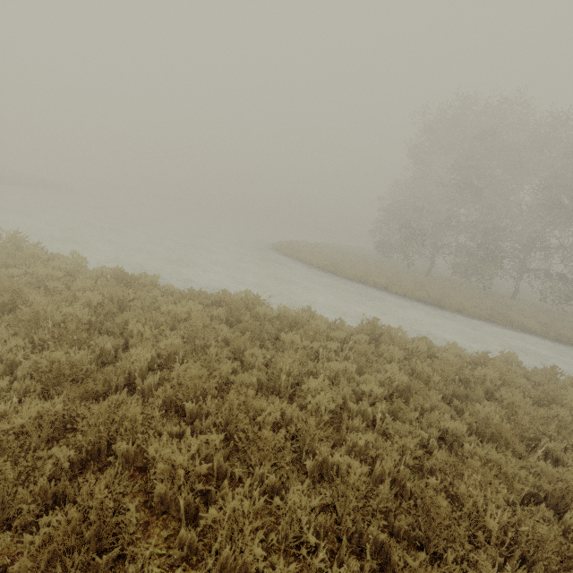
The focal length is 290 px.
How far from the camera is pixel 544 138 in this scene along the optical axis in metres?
21.2

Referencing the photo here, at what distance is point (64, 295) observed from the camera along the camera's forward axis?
5949 mm

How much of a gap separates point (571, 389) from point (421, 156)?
24.6 meters

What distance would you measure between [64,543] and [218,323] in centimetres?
505

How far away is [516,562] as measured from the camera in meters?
2.99

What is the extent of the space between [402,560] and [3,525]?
3751mm

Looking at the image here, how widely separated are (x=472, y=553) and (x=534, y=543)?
3.66 ft

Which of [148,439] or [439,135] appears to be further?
[439,135]

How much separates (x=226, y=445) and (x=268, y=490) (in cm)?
90

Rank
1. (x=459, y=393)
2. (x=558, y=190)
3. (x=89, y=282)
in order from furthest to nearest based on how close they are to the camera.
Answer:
(x=558, y=190), (x=89, y=282), (x=459, y=393)

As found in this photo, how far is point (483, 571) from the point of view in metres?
2.83

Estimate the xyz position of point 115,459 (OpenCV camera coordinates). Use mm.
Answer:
(-1936, 1956, 3234)

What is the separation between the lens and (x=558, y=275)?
20328mm

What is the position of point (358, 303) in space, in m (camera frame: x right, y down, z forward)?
(3.62, 0.88, 14.38)

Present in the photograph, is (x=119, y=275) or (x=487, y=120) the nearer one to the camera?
(x=119, y=275)

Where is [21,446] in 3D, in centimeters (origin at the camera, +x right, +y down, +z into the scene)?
(-296, 178, 320)

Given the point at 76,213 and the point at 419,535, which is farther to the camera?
the point at 76,213

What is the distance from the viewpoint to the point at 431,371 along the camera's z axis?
6.52 metres

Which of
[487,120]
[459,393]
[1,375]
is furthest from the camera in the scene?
[487,120]

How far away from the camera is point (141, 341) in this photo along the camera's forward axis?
5574 millimetres

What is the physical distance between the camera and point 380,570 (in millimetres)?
2961

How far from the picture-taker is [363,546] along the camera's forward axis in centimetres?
307

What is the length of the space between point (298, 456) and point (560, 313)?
27160 millimetres
